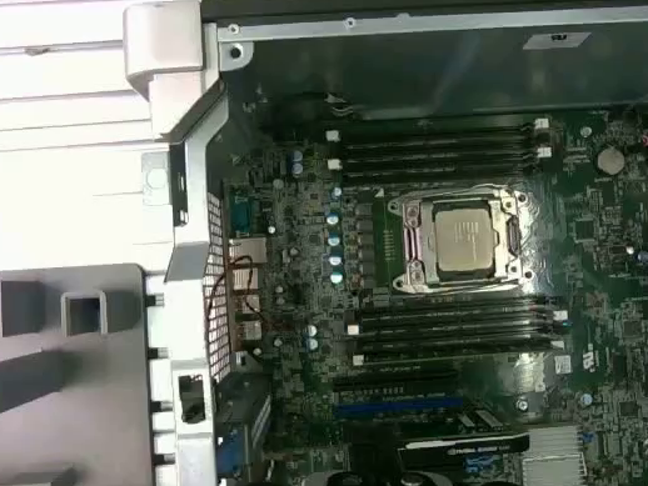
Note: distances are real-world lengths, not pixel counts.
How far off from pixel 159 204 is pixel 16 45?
0.267 metres

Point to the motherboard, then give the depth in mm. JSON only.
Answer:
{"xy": [606, 240], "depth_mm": 354}

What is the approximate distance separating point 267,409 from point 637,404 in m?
0.267

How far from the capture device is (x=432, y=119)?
1.179 ft

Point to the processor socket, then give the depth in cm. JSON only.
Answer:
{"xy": [462, 238], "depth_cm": 34.8}

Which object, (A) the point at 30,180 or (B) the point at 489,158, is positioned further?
(A) the point at 30,180

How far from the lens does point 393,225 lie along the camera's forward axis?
0.356 metres

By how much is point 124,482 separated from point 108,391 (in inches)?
2.66

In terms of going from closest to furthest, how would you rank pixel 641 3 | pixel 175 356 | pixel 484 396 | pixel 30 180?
pixel 175 356
pixel 641 3
pixel 484 396
pixel 30 180

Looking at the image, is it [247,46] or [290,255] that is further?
[290,255]

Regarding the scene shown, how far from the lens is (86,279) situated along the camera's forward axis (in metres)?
0.370

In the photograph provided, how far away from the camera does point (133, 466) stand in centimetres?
36.0

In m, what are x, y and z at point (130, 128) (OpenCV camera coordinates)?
(-0.147, -0.087, 0.383)

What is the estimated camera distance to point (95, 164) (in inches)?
15.01

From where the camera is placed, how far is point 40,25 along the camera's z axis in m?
0.389

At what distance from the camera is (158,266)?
1.233 ft

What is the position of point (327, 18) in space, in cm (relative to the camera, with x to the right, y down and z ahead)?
(0.1, -9.6, 21.3)

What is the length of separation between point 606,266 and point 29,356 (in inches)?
16.23

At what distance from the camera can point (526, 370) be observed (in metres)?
0.348
